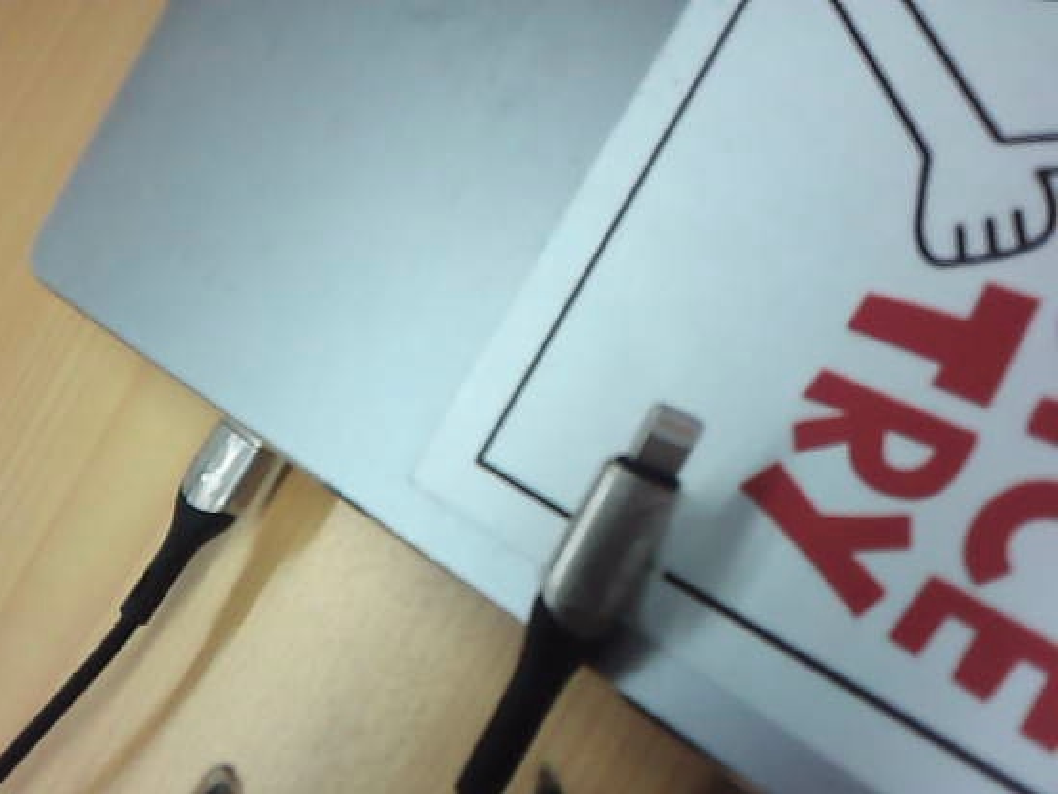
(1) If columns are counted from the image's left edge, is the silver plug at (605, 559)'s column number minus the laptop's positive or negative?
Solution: Positive
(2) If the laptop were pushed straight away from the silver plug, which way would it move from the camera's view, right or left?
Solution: Left
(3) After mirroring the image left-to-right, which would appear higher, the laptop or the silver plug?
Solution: The laptop
